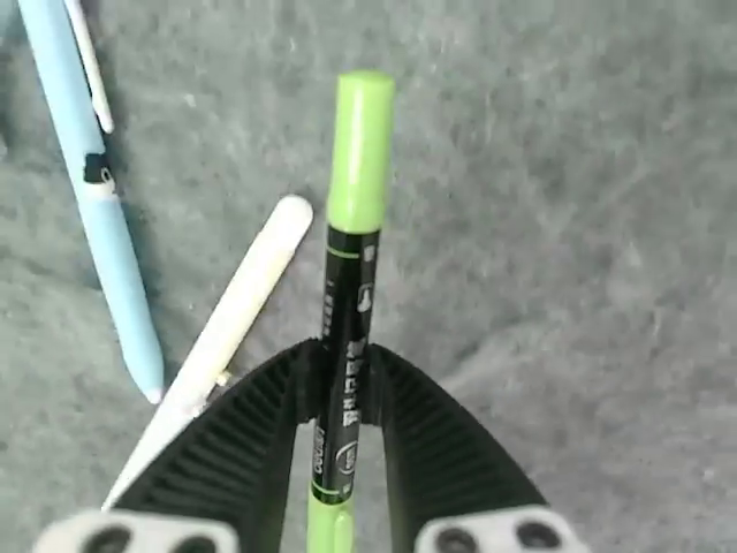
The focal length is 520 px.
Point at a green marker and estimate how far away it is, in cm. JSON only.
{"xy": [359, 150], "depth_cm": 9.9}
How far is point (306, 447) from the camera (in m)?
0.178
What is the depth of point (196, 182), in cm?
15.5
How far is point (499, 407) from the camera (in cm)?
18.1
